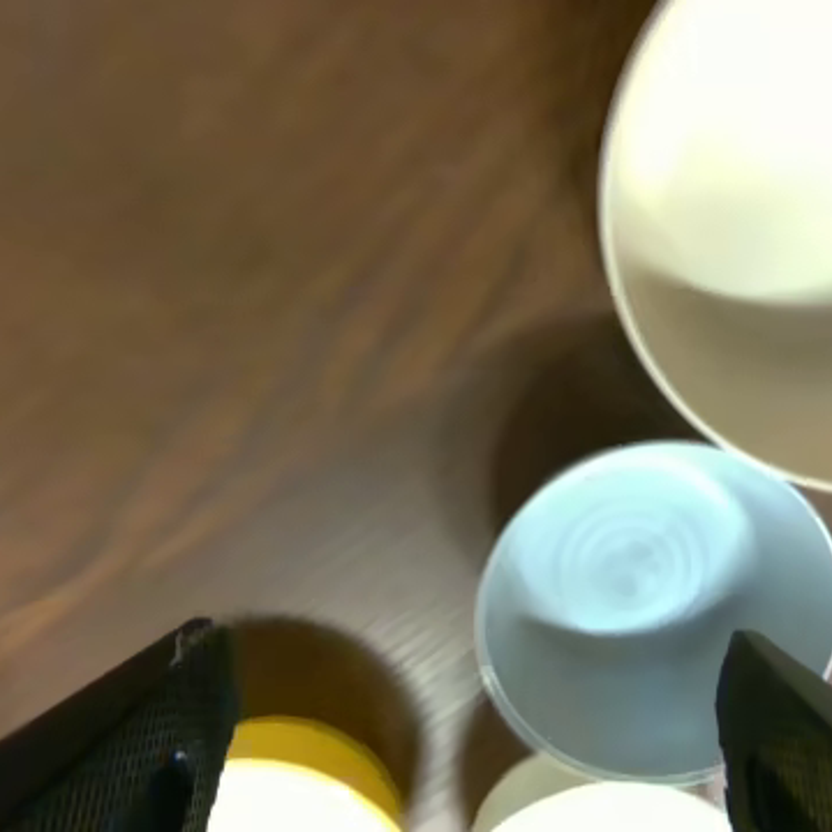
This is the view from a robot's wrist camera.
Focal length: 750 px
Robot, is the yellow cup near 292,740 under 10 cm from your finger tips? Answer: No.
